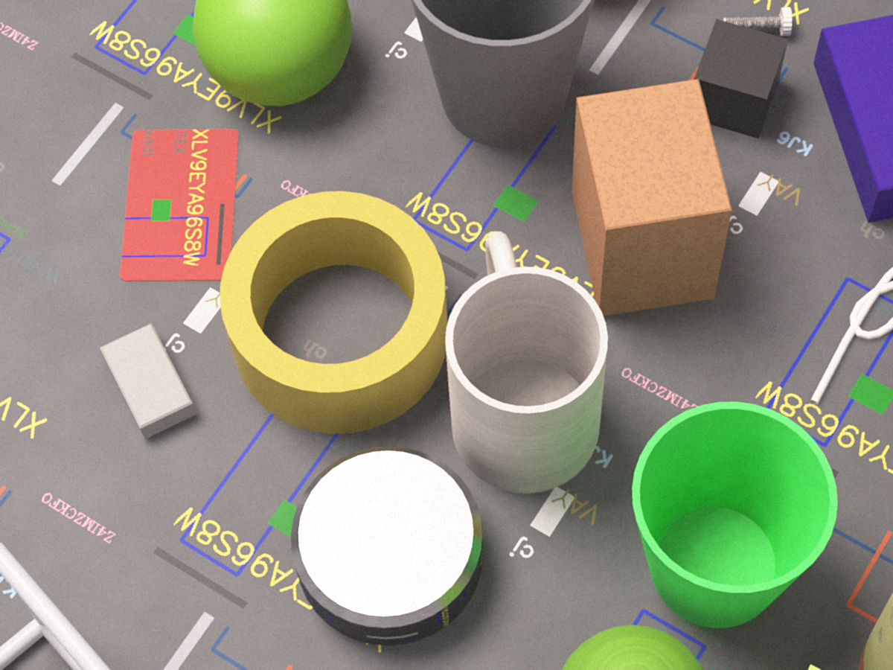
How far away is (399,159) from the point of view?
1.003 meters

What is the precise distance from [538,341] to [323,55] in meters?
0.179

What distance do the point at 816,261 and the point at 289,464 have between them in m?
0.274

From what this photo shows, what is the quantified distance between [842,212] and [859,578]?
18.9cm

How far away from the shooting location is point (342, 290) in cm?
97.2

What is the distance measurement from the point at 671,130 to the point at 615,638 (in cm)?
23.2

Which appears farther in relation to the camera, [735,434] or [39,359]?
[39,359]

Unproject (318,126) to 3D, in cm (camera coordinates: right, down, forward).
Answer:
(-6.5, -10.6, 101.3)

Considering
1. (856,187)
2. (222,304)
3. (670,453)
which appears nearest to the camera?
(670,453)

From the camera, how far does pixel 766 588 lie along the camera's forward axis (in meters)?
0.808

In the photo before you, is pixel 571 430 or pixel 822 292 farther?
pixel 822 292

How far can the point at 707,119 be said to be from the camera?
0.904m

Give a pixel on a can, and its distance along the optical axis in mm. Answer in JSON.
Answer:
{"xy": [388, 545], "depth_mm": 877}

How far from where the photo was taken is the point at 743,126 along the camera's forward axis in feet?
3.271

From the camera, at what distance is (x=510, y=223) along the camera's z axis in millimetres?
985

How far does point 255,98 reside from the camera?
3.233 feet

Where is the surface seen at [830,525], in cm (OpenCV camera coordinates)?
(15.8, 7.8, 81.9)

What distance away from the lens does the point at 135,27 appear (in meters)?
1.043
